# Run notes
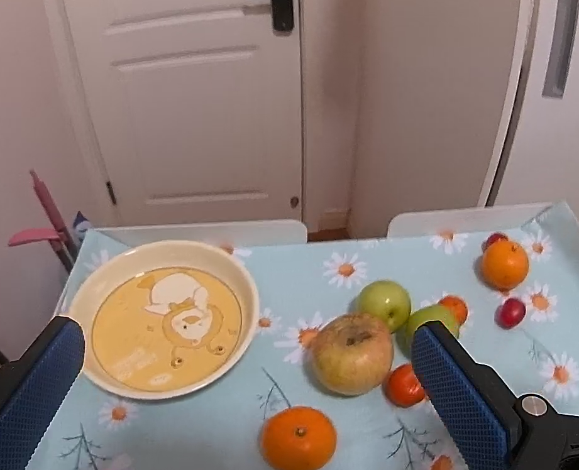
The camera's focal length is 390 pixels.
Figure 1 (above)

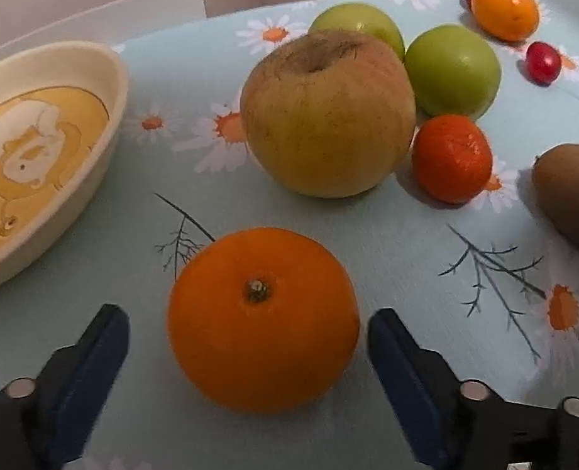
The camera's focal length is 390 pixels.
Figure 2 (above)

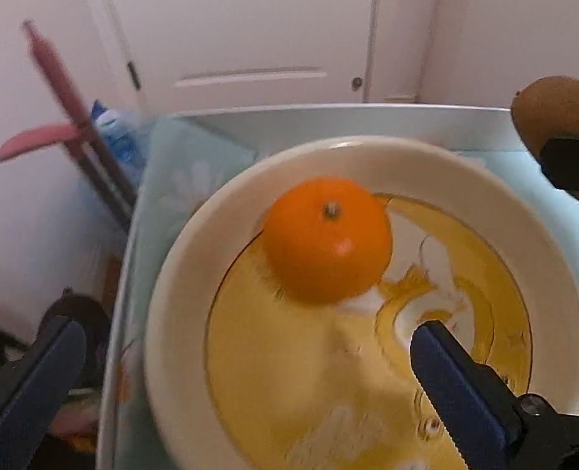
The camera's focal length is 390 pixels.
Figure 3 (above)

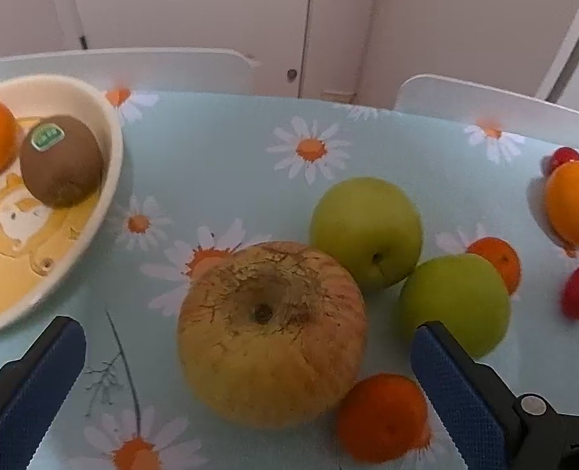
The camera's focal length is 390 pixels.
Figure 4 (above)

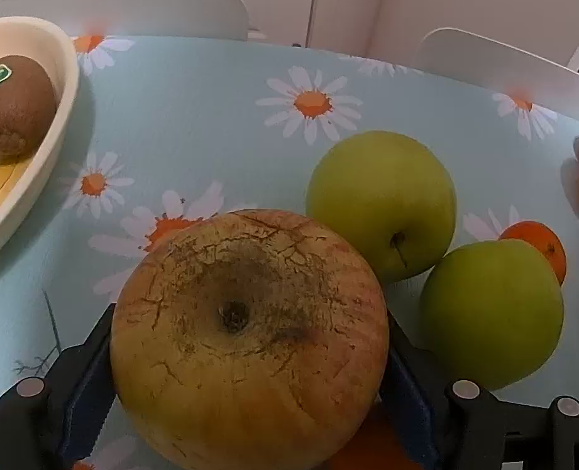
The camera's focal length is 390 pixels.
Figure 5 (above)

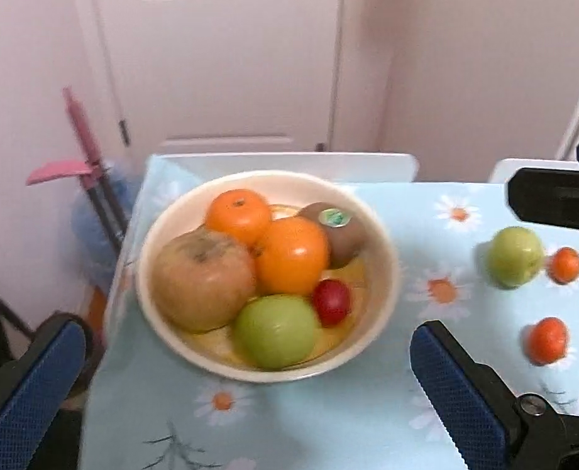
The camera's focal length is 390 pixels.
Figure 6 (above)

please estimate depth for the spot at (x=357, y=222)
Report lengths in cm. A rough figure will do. 31
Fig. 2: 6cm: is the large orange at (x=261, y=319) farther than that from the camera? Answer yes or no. Yes.
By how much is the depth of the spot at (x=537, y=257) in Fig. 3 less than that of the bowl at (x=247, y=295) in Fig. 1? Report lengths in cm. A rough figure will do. 22
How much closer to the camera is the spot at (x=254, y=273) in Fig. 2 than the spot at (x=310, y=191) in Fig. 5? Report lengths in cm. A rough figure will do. 3
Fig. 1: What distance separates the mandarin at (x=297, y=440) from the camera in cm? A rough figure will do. 26
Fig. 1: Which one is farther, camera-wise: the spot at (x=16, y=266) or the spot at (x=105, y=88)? spot at (x=105, y=88)
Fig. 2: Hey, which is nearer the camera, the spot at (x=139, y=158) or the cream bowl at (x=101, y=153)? cream bowl at (x=101, y=153)
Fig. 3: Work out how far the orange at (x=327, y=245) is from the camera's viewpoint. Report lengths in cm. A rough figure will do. 15
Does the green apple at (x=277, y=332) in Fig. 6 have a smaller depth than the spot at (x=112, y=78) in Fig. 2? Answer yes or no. No.
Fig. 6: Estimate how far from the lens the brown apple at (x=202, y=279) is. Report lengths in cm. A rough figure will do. 24
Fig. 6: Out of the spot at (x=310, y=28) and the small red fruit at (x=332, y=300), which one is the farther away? spot at (x=310, y=28)
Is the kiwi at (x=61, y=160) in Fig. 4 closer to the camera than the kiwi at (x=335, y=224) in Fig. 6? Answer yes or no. Yes.
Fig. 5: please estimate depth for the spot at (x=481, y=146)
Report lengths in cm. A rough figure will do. 20
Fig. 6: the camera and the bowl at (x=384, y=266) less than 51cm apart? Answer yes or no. Yes.
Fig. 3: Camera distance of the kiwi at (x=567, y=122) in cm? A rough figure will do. 11
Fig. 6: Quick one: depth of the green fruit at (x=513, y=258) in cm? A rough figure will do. 29
